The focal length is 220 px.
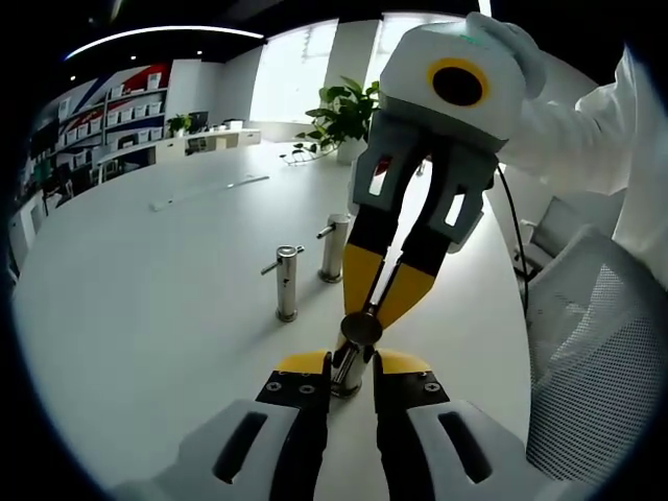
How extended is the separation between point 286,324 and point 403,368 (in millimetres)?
110

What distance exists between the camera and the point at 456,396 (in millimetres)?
129

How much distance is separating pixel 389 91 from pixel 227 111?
5.421 metres

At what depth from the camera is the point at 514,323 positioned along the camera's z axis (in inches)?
8.07

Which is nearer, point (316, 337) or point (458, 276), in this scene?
point (316, 337)

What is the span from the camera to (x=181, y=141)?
6.139 ft

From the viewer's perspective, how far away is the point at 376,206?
11.3cm

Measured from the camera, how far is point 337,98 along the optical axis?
2.366ft

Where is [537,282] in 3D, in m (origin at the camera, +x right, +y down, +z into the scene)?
(0.284, 0.041, 0.240)

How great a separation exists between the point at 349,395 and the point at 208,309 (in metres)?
0.133

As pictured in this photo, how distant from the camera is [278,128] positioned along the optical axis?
124.25 inches

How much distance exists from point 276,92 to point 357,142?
346.4 centimetres

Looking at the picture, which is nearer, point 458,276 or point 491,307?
point 491,307

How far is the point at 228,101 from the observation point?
3485 mm

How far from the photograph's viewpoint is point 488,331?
19.1 centimetres

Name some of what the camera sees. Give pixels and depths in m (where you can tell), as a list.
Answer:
- thin cotter pin (373, 307): 0.116 m
- tabletop (157, 291)
- upright metal pin (358, 336): 0.096 m

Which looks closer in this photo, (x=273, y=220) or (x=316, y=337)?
(x=316, y=337)

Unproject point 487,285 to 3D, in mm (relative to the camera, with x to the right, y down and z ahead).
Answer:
(198, 43, 266)
